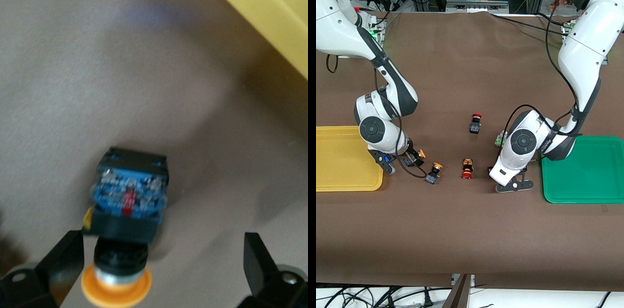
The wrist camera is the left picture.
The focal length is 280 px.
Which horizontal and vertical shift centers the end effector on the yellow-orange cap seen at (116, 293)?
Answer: 2.6 cm to the left; 2.0 cm down
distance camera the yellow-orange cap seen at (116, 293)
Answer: 14.5 cm
